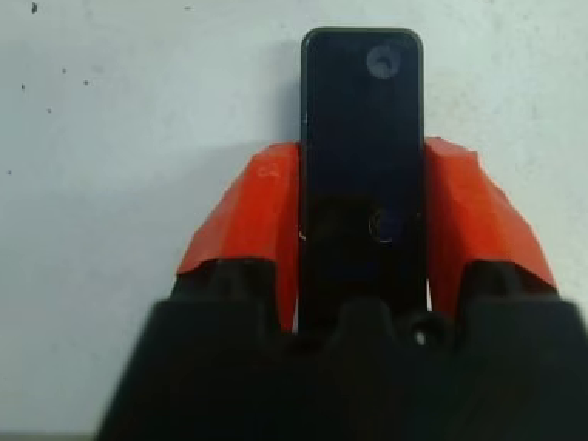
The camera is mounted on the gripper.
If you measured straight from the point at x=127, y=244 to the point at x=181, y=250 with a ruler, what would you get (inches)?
0.5 in
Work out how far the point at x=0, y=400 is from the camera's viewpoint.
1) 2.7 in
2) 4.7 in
2
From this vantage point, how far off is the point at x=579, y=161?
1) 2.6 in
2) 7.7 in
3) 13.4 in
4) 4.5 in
4
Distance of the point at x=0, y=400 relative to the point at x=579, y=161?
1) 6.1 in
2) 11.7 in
1
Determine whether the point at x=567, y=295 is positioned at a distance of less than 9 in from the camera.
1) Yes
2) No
1
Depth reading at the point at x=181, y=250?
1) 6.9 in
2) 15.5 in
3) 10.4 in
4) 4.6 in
4
